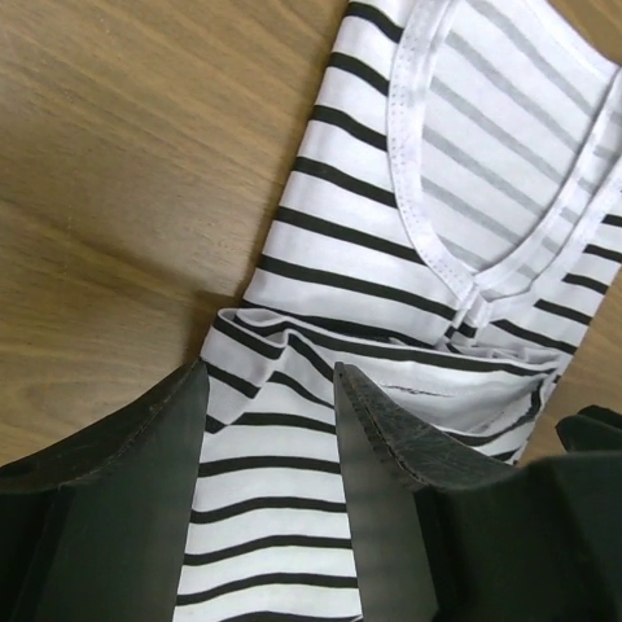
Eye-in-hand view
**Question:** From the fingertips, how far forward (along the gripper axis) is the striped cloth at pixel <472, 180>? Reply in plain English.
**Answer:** Measured along the approach axis, the fingertips are short of the striped cloth at pixel <472, 180> by 0.108 metres.

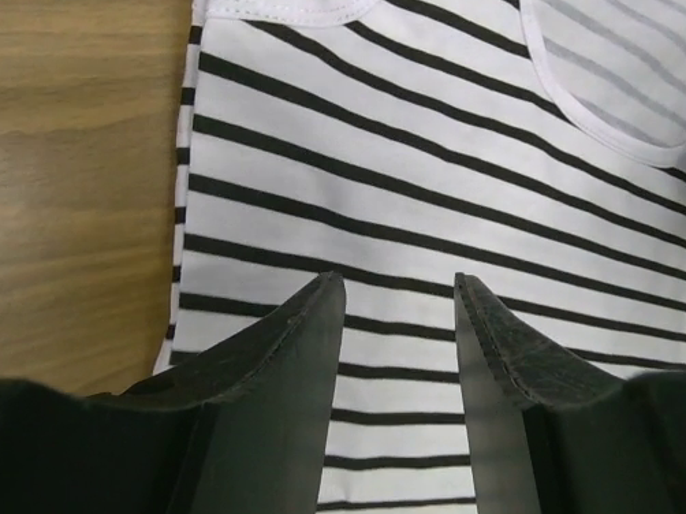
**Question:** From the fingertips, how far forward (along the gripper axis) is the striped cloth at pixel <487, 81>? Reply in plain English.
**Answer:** Measured along the approach axis, the fingertips are short of the striped cloth at pixel <487, 81> by 0.107 metres.

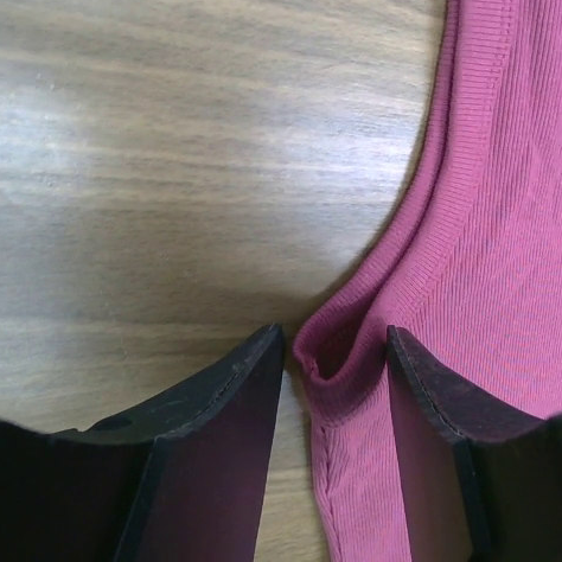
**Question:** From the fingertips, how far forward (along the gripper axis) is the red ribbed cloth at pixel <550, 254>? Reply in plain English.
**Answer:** Measured along the approach axis, the fingertips are short of the red ribbed cloth at pixel <550, 254> by 0.042 metres.

